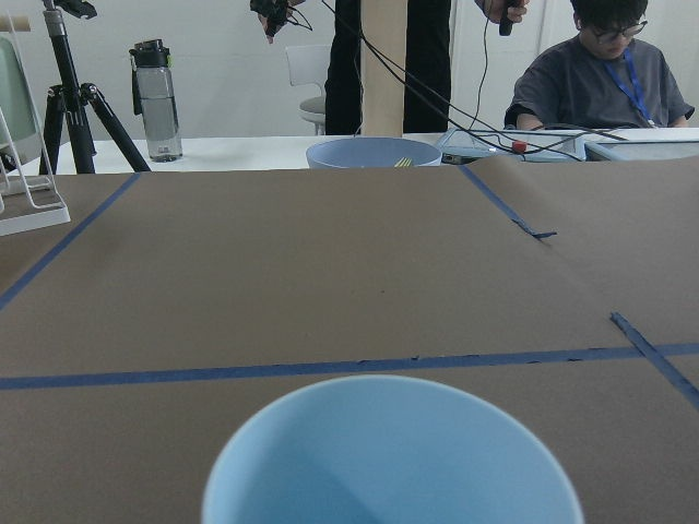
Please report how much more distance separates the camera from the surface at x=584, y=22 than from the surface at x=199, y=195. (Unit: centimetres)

Approximately 93 centimeters.

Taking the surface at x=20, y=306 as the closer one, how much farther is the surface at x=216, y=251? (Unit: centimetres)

Approximately 8 centimeters.

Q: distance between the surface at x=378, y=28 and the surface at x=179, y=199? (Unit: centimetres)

Approximately 76 centimeters.

